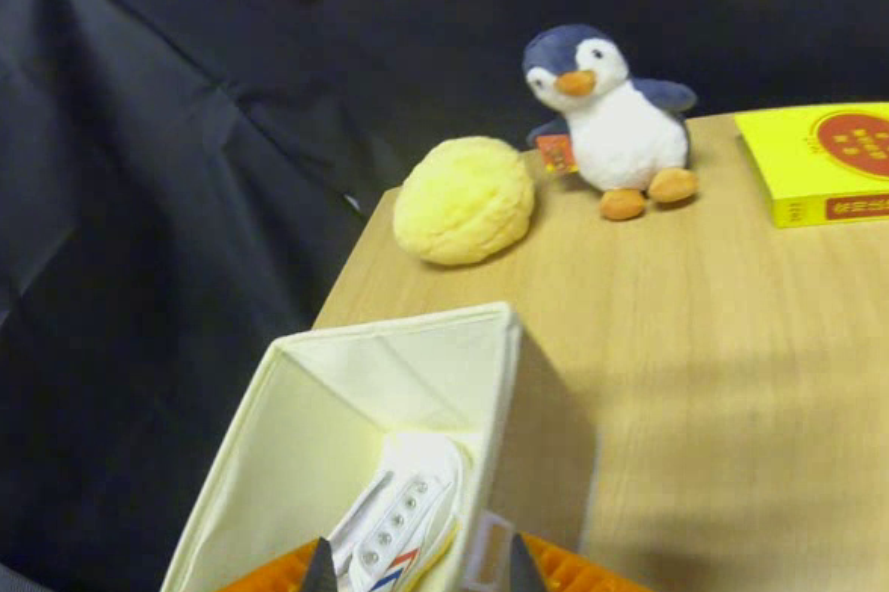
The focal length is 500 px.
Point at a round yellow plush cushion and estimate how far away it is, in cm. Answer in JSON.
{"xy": [466, 198], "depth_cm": 46.7}
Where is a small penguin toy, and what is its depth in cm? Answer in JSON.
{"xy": [620, 111], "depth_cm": 39.2}
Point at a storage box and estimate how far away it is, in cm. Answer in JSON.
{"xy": [446, 372], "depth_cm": 29.2}
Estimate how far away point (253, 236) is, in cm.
95.3
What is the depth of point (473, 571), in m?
0.168
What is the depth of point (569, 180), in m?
0.545
